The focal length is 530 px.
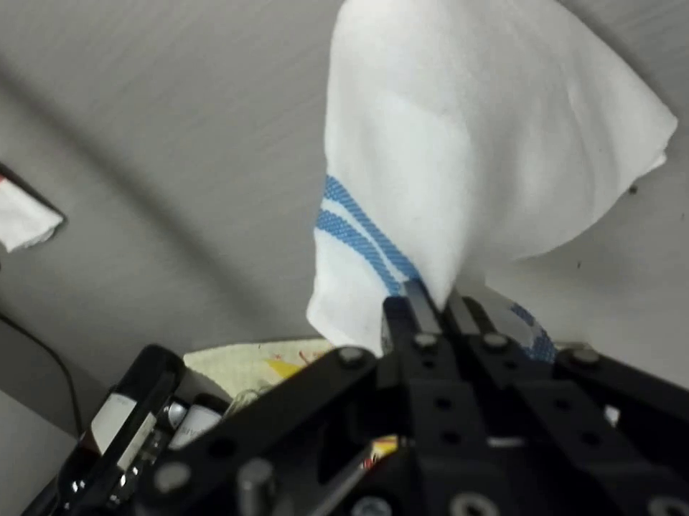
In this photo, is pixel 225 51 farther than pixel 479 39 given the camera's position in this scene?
Yes

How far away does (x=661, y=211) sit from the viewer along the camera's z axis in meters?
0.31

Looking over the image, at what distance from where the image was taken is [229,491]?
3.25 inches

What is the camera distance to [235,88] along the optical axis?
360 mm

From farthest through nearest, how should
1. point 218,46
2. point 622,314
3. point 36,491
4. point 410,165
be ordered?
1. point 36,491
2. point 622,314
3. point 218,46
4. point 410,165

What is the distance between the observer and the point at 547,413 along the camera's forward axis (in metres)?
0.10

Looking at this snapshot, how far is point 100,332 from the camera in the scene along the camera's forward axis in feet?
2.77

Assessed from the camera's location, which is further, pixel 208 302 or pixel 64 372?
pixel 64 372

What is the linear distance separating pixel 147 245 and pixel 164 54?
26.2 centimetres

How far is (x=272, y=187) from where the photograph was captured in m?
0.42

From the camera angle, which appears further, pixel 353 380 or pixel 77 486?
pixel 77 486

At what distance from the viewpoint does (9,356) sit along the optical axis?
990mm

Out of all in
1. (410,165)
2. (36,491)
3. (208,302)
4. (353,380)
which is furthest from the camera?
(36,491)

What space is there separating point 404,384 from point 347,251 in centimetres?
7.4

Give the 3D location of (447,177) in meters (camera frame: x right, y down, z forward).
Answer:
(0.029, -0.023, 0.150)

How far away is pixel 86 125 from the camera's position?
45.4cm

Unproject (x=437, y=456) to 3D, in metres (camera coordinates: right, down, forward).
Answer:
(0.015, 0.032, 0.084)

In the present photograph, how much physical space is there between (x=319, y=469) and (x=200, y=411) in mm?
771

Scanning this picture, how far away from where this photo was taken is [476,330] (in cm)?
14.1

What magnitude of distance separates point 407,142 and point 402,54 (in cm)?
2.5

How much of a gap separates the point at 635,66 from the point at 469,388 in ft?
0.73

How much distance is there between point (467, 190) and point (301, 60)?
0.21m

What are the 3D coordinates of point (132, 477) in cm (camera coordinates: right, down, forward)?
(-28.8, 29.9, 70.8)
